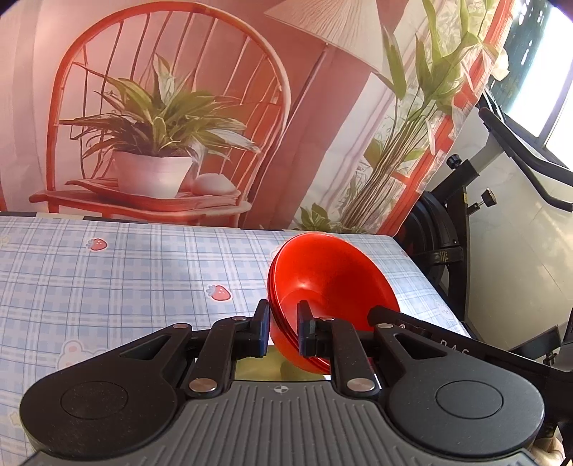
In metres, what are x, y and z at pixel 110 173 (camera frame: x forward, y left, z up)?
(0.362, 0.276, 0.110)

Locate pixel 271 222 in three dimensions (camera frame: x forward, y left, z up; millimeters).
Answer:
(594, 20, 42)

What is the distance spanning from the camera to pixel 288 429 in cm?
4.5

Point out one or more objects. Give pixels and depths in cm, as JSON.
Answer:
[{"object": "tabletop", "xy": [107, 280], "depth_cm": 25.8}]

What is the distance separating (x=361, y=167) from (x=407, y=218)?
14.88 inches

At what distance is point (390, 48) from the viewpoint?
347 millimetres

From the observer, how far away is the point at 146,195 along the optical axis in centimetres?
41.4

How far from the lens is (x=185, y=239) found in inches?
14.05

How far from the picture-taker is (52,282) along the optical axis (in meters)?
0.218

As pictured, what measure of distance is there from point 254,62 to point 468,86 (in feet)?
1.694

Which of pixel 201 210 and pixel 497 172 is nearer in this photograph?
pixel 201 210

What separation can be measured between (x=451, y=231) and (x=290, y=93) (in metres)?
0.618

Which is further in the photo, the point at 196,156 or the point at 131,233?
the point at 196,156

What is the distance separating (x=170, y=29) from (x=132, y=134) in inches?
6.45

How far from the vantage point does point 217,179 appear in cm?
46.0

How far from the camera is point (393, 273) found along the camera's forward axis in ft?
1.560

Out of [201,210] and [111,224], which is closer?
[111,224]

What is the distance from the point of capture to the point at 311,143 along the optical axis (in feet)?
1.530
